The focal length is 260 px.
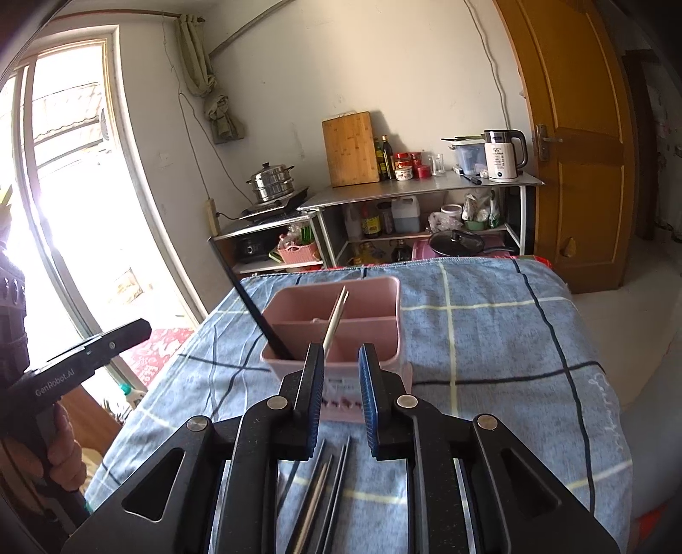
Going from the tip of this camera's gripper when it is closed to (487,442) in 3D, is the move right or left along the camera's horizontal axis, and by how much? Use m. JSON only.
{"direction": "right", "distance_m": 0.040}

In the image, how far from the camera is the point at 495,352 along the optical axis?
0.303 meters

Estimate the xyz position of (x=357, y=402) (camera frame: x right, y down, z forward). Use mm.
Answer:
(21, 128, 270)

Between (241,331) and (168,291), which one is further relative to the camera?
(168,291)

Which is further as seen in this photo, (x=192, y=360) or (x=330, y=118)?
(x=330, y=118)

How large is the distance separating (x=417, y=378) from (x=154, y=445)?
1.398 feet

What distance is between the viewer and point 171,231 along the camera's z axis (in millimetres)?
1236

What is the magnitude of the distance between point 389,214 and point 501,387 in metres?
1.369

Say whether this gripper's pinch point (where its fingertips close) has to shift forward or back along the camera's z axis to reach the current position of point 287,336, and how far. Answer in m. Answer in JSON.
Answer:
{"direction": "forward", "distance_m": 0.164}

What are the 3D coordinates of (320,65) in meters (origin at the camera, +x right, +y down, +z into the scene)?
(-0.115, -1.358, 1.191)

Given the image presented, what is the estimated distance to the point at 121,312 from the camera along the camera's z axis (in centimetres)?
281.8

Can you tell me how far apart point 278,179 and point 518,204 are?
1339mm

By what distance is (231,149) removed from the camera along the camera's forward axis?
5.248 ft

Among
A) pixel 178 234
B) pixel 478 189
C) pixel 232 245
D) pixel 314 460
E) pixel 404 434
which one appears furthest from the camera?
pixel 232 245

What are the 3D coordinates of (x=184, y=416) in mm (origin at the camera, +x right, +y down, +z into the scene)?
(-253, 213, 336)

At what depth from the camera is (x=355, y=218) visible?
1.555 m

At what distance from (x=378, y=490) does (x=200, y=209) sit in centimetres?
164.6

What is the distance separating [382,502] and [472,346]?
0.236 metres

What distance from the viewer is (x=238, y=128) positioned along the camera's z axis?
1516mm

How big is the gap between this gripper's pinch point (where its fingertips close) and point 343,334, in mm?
142

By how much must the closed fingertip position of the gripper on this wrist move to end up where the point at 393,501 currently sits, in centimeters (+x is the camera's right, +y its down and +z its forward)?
(5.2, 17.4, 5.9)

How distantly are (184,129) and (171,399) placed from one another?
1.581 meters

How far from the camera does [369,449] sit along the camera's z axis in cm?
24.8

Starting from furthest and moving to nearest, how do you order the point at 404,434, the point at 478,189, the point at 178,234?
the point at 178,234 > the point at 478,189 > the point at 404,434

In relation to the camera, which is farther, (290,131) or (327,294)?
(290,131)

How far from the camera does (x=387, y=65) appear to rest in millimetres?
1105

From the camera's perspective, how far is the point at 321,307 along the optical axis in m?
0.316
